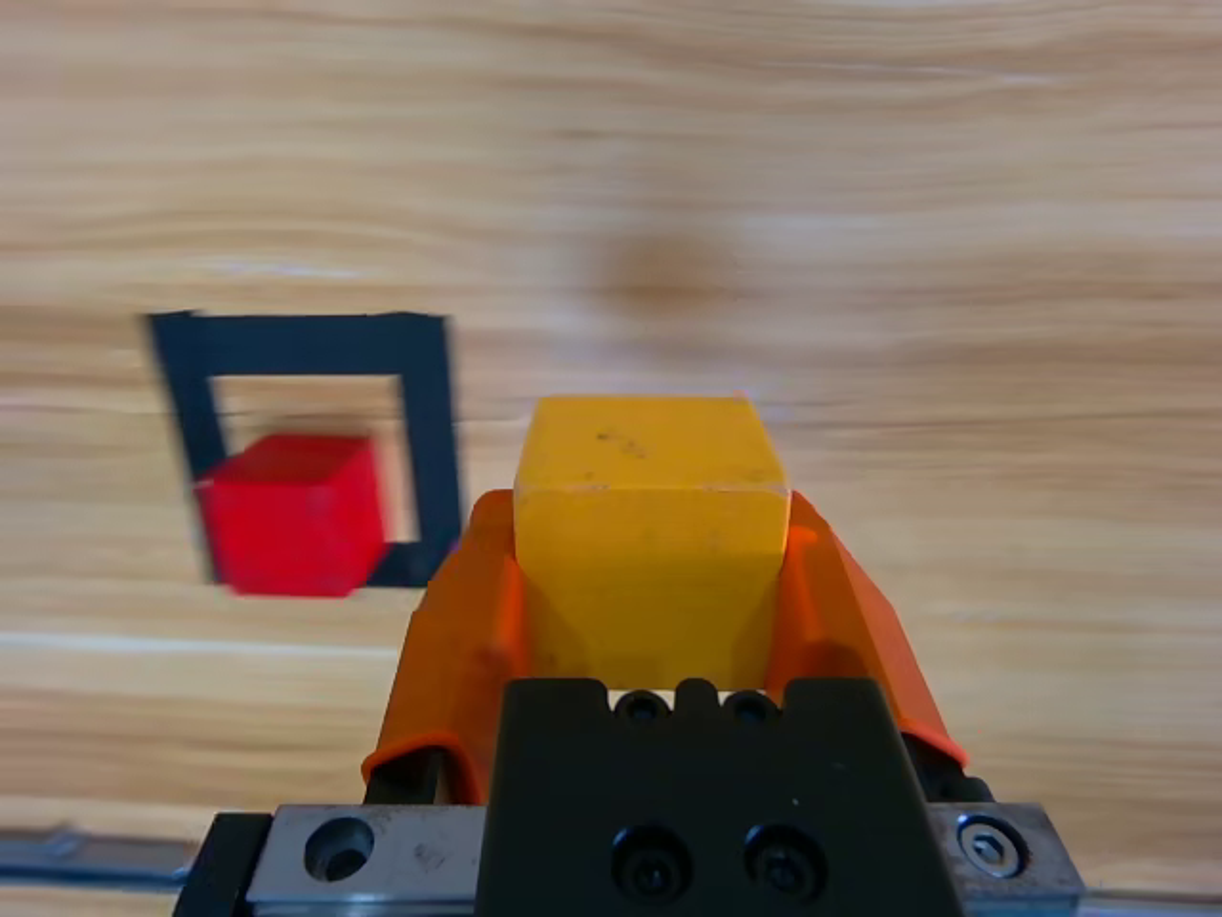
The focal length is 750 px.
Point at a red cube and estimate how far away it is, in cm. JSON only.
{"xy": [285, 512], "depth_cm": 22.1}
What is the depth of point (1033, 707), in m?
0.281
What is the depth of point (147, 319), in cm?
24.2
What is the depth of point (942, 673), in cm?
27.7
